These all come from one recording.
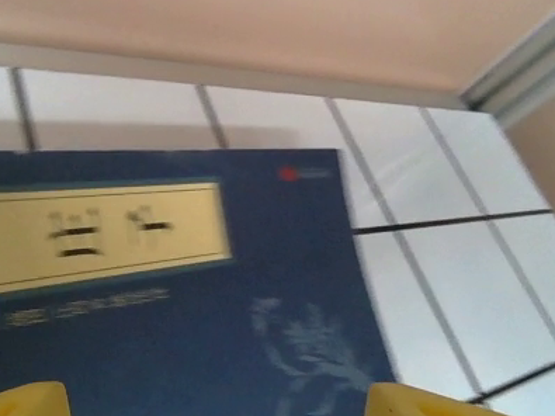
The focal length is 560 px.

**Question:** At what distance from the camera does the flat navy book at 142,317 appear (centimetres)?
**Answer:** 18.3

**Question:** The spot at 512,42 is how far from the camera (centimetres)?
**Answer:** 47.0

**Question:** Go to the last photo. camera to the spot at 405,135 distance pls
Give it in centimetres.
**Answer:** 39.8

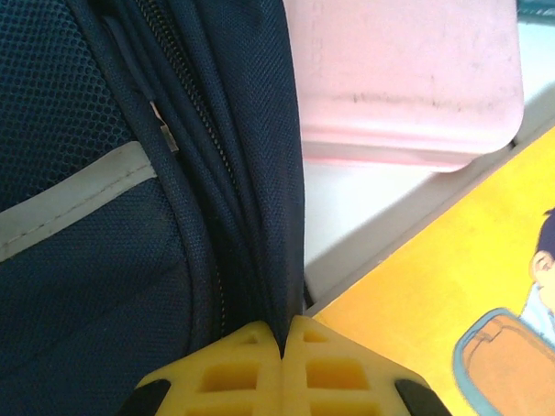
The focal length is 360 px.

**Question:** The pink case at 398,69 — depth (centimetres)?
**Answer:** 11.1

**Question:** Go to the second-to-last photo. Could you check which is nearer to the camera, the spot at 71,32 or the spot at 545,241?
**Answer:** spot at 71,32

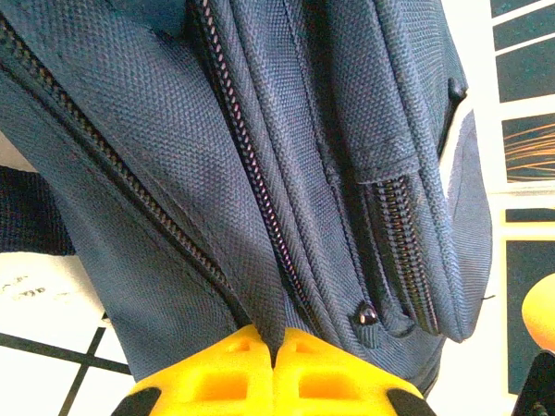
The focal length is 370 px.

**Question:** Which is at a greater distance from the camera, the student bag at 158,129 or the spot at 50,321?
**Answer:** spot at 50,321

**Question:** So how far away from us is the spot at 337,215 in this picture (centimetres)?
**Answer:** 10.2

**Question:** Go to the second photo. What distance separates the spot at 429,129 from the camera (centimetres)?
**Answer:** 11.0

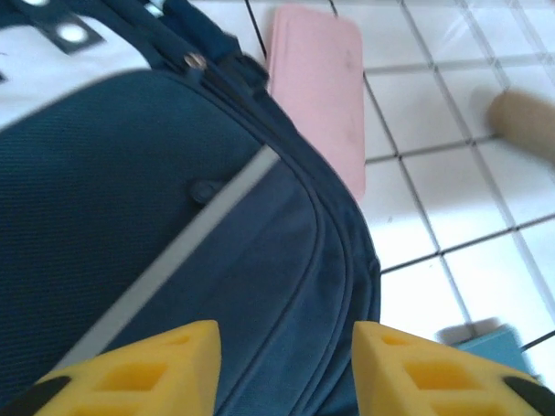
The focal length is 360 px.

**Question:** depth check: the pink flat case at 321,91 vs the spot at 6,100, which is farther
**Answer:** pink flat case at 321,91

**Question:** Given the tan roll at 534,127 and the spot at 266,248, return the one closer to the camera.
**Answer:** spot at 266,248

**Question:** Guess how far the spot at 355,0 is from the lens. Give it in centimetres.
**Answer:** 41.4

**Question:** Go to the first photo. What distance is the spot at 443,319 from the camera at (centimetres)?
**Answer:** 31.4

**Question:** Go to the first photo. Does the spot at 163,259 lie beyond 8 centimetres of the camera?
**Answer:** yes

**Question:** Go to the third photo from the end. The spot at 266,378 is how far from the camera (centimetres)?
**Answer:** 6.5

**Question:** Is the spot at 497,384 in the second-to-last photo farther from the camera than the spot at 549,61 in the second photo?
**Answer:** yes

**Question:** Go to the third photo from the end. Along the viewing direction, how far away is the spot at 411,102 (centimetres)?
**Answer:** 11.0

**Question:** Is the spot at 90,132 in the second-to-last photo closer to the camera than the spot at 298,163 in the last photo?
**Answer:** yes

